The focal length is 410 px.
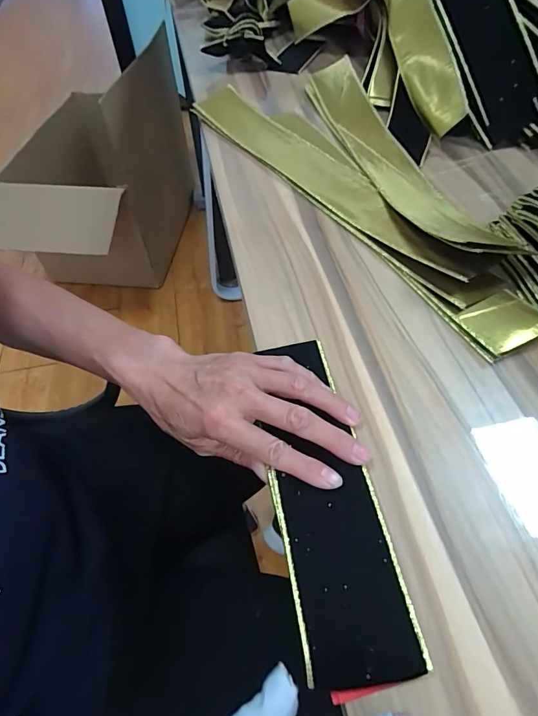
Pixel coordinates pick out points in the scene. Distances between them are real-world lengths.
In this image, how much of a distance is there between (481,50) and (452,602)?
571 millimetres

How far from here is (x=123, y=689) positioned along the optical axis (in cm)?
31.0

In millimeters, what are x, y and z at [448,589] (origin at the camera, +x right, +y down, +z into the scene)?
(99, 128, 224)

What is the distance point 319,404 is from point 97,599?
0.806ft

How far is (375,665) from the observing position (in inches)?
7.76

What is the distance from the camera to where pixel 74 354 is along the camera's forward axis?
13.06 inches

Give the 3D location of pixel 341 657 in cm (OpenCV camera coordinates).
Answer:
(3.6, 14.8, 19.9)

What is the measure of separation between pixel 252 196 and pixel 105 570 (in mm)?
407

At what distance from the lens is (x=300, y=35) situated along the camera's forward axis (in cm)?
72.5

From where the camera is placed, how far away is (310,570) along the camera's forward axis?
0.732 feet

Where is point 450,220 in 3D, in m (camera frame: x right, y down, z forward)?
(0.174, -0.132, 0.395)

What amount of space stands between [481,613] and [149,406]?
0.240 metres

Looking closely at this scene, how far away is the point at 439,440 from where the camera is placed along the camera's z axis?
278 millimetres

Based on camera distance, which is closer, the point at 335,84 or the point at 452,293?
the point at 452,293

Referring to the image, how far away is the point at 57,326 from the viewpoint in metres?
0.337

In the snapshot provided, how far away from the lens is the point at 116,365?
311 mm

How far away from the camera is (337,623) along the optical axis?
0.207m

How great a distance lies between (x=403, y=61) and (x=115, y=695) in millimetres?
728

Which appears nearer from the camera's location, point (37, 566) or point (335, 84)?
point (37, 566)

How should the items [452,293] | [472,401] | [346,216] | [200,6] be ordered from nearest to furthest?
[472,401]
[452,293]
[346,216]
[200,6]

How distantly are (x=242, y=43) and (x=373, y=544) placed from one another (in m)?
0.773

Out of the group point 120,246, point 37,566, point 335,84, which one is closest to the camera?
point 37,566
